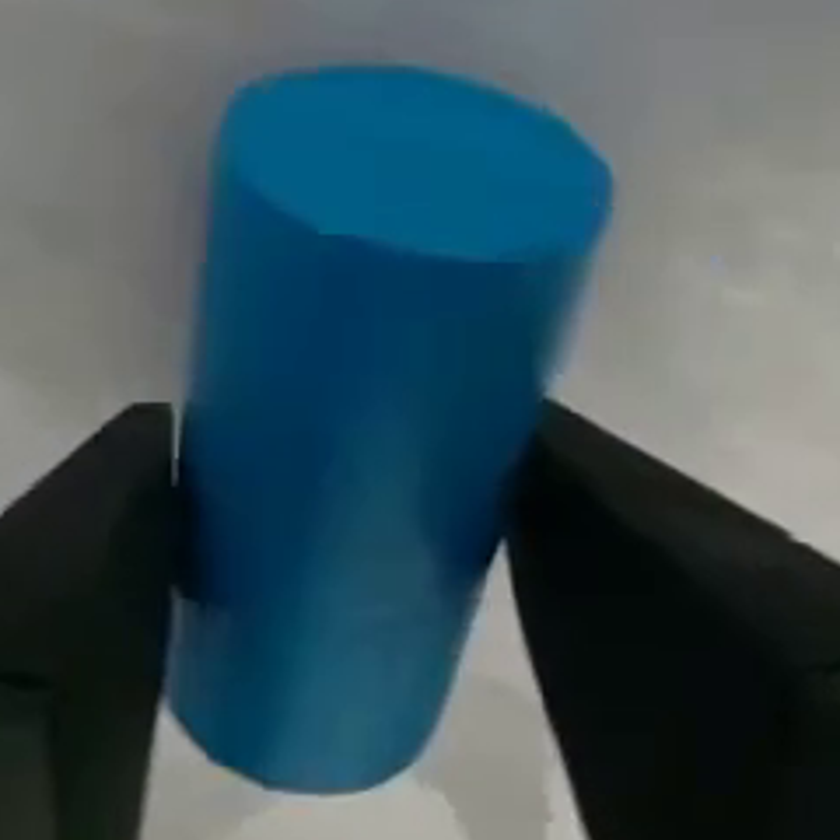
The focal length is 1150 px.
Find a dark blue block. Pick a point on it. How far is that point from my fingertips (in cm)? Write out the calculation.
Where the fingertips would meet: pixel (368, 463), depth ~ 10.9 cm
Dark blue block: pixel (414, 201), depth ~ 8.3 cm
Forward = object depth - fingertip depth = 8.3 - 10.9 = -2.6 cm
Right of the fingertips ~ 0.1 cm
Down from the fingertips ~ -2.3 cm
Total distance = sqrt(forward**2 + right**2 + down**2) = sqrt((-2.6)**2 + 0.1**2 + (-2.3)**2) = 3.5 cm
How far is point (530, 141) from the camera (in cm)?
9.2
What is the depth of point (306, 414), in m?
0.09
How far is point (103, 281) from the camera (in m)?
0.12
